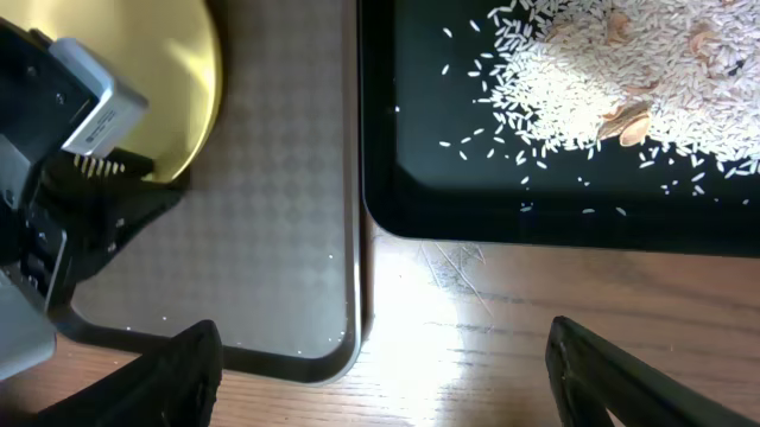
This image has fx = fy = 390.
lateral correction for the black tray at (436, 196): right
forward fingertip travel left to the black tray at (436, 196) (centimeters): 15.4
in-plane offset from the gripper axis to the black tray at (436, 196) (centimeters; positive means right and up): [3.7, -2.1]
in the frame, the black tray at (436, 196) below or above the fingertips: above
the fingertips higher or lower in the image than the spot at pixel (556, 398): higher
